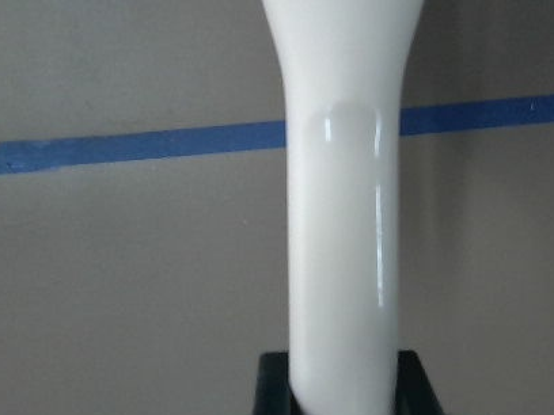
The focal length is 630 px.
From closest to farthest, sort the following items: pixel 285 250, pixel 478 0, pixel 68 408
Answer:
1. pixel 478 0
2. pixel 285 250
3. pixel 68 408

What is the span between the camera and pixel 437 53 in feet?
0.62

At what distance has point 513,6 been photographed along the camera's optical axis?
0.18m

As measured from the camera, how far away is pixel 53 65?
19.0cm

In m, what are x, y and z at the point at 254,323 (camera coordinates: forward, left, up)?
(0.243, 0.008, -0.044)

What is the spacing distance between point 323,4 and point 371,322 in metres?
0.06

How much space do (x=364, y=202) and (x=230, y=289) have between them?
0.12m

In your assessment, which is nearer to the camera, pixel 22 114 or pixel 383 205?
pixel 383 205

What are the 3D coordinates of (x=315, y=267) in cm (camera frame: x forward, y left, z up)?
(13.1, -0.8, -1.2)

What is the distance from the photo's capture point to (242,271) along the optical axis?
0.23 metres

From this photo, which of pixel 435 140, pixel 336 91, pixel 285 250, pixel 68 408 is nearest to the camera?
pixel 336 91

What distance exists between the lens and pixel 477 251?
22.8cm

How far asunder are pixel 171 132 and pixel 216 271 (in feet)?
0.18

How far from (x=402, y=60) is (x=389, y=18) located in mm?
10

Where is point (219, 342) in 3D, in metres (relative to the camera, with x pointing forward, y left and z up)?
(0.247, 0.022, -0.052)

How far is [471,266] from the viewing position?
0.758 ft

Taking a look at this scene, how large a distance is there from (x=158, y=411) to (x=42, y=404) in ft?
0.15

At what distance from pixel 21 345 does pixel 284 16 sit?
7.12 inches

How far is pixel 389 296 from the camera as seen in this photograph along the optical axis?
0.433 feet

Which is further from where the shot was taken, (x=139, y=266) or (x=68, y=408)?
(x=68, y=408)

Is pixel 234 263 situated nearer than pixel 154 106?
No

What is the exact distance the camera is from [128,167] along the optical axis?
208mm

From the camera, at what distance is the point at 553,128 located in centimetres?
20.3
